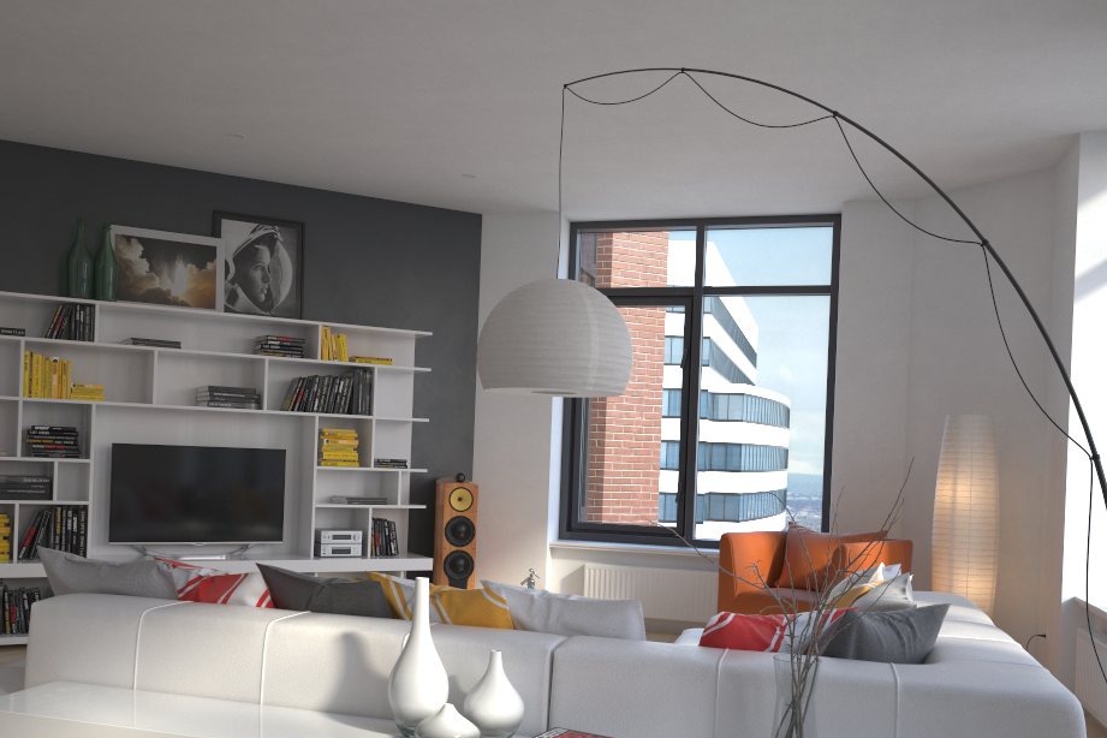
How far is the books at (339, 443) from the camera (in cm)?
726.4
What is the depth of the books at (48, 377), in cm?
639.1
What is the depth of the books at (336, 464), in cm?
724.1
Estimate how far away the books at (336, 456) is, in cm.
725.1
